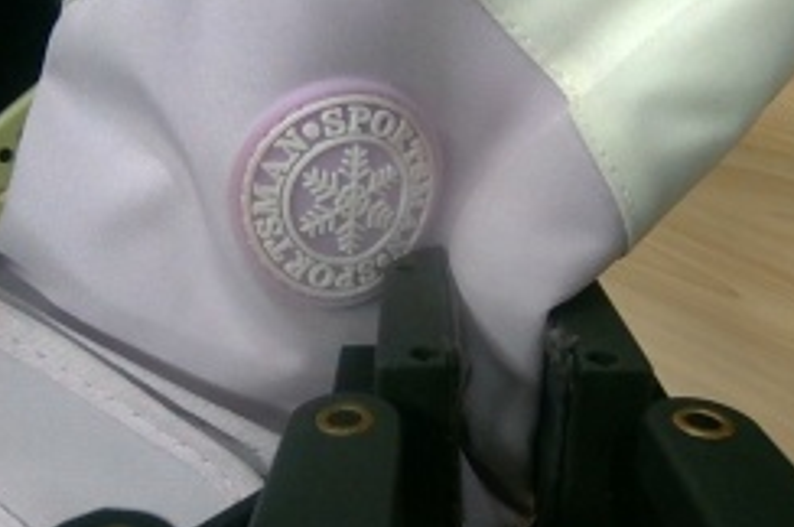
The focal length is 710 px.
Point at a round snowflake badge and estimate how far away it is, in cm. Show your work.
Position in the image: (340, 174)
Opposite edges: (263, 263), (413, 113)
Apparent size = √((413 − 263)² + (263 − 113)²) = 212 px
True size ≈ 2.9 cm
Depth = focal length × true size / apparent size = 710 × 2.9 / 212 = 9.7 cm
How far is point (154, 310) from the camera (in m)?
0.10
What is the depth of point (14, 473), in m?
0.08
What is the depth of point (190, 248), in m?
0.10
